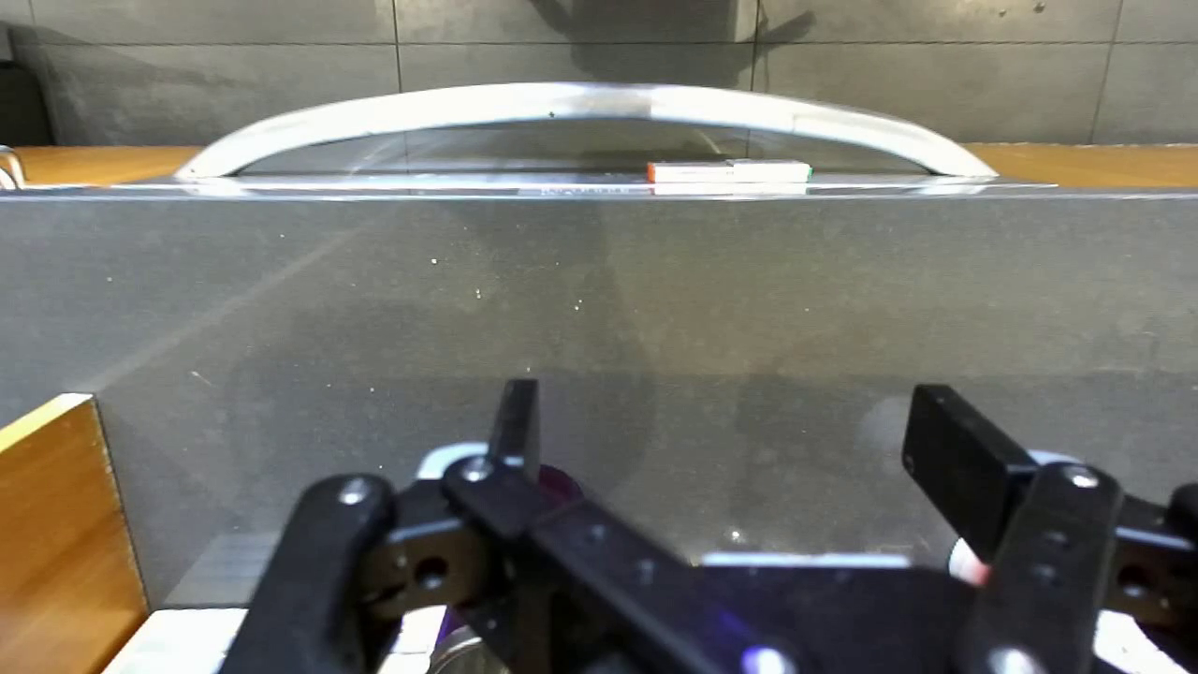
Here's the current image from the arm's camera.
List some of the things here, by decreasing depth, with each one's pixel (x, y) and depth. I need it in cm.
silver curved handle: [435, 109], 46.6 cm
orange wooden board: [71, 593], 40.8 cm

